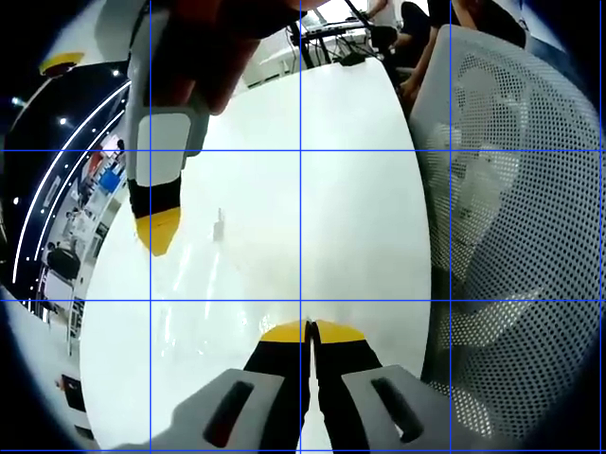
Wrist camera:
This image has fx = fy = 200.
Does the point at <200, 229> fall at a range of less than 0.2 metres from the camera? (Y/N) N
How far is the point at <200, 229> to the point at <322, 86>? about 0.448 metres
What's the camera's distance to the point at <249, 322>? about 0.171 metres
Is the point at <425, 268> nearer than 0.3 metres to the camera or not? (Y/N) Y
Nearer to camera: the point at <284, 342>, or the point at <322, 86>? the point at <284, 342>
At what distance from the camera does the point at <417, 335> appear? about 0.117 metres
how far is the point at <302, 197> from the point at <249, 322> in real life about 0.147 metres
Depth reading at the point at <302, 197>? about 0.230 metres
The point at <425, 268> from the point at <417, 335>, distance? about 0.055 metres
